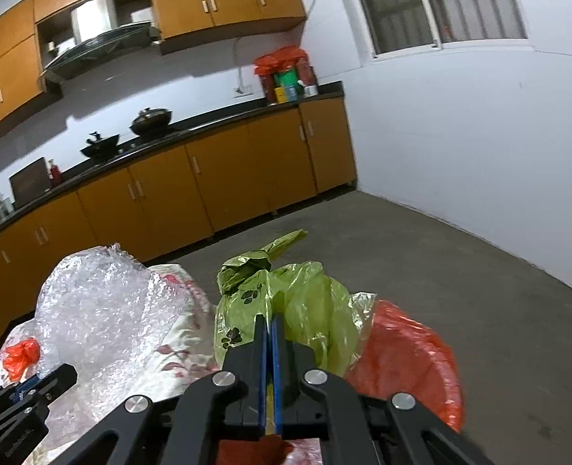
**point column 117, row 139 or point column 435, row 301 nearer to camera**
I'd say point column 435, row 301.

**What's the range from the camera to point column 66, row 56 (millimeters)?**
1130 mm from the camera.

**How far into the scene is point column 436, row 180, counting from the camera (millimeters)?**
Its depth is about 1418 mm.

**Is point column 385, row 277 or is point column 169, row 201 the farther one from the camera?**
Point column 169, row 201, I'd say.

